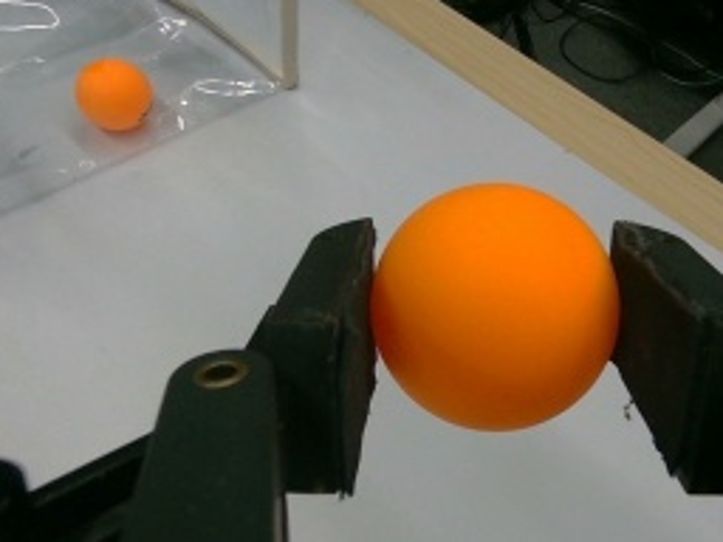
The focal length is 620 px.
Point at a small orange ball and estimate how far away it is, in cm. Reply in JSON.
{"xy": [111, 88], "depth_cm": 33.6}
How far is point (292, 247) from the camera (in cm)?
33.1
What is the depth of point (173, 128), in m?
0.370
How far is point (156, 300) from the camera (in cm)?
29.7
